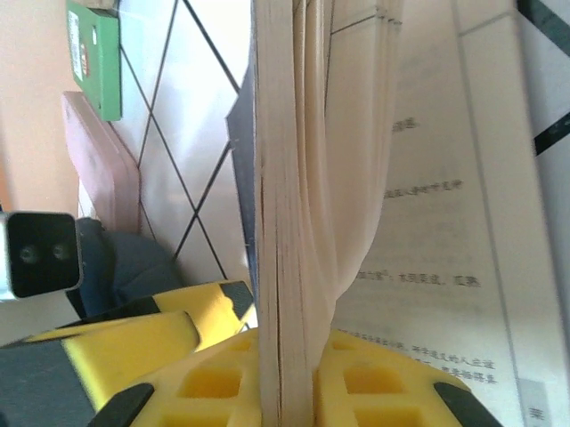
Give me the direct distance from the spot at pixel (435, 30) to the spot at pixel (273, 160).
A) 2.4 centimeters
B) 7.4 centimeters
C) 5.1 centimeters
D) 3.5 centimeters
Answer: B
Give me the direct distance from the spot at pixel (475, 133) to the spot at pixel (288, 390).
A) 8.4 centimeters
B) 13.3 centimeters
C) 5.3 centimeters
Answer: A
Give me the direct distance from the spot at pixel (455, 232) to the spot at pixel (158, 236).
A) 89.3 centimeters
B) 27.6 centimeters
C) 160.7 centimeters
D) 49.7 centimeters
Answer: B
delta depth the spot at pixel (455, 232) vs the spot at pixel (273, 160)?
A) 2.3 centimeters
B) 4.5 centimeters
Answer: B
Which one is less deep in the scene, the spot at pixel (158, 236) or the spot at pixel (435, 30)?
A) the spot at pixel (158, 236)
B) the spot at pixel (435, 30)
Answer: B
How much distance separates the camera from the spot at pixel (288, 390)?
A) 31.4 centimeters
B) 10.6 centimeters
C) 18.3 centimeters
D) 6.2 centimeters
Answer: D
